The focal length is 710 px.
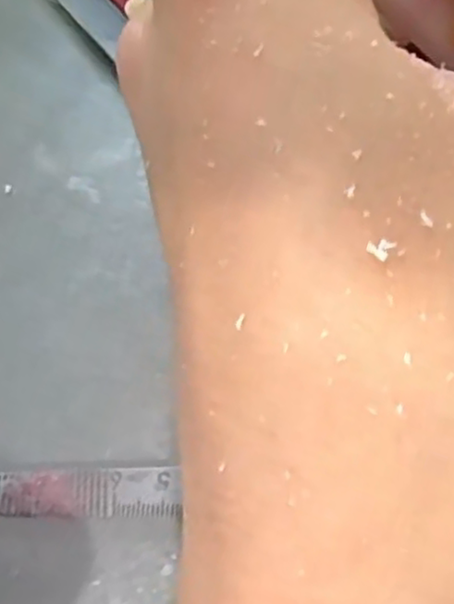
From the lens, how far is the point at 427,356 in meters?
0.074

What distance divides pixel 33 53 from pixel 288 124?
12.0cm

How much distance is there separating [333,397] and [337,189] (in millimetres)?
23

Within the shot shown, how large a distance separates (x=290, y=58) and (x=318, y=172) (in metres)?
0.014

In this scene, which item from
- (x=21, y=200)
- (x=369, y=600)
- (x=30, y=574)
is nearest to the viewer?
(x=369, y=600)

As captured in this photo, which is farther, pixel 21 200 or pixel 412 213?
pixel 21 200

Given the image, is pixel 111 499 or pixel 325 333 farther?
pixel 111 499

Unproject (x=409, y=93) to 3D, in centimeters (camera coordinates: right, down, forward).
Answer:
(2.1, -2.4, 8.0)

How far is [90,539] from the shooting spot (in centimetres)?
14.6

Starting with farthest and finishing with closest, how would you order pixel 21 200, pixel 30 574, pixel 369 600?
pixel 21 200 → pixel 30 574 → pixel 369 600

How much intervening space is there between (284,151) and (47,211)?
4.00 inches

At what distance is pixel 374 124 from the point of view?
79 millimetres

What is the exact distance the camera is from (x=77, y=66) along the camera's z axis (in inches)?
6.87

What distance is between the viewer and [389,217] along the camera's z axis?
3.06 inches

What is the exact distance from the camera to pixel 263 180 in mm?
80

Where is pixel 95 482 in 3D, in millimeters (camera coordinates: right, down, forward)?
(-27, 37, 148)

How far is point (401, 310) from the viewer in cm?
7.6

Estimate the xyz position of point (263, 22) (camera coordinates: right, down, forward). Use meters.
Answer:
(0.004, -0.033, 0.081)

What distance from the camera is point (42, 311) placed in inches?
6.34

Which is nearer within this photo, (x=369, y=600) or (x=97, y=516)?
(x=369, y=600)

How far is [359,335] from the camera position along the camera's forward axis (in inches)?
2.99
